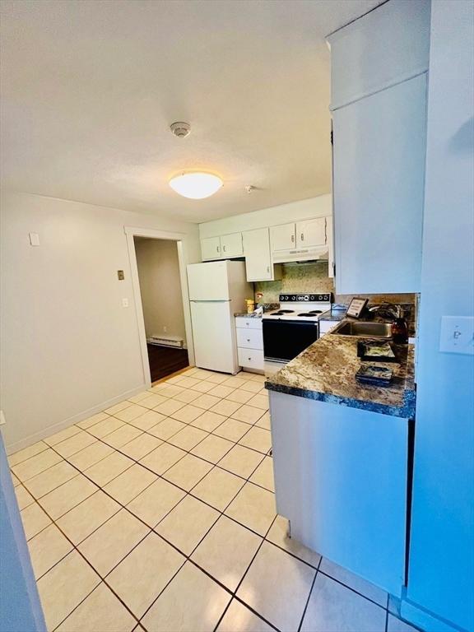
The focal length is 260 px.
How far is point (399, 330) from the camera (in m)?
1.751
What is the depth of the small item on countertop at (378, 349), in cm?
146.9
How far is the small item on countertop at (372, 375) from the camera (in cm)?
114.5
